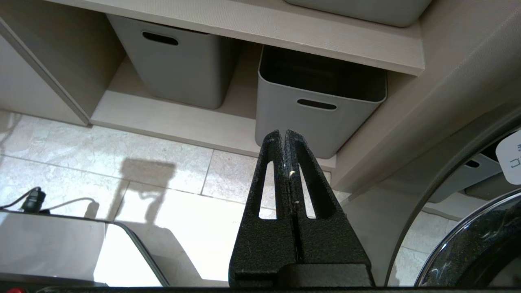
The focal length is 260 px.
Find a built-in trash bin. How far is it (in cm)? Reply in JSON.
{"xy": [303, 92], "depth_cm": 49.8}
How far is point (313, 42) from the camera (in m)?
0.402
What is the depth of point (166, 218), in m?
0.700
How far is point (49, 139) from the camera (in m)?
0.752
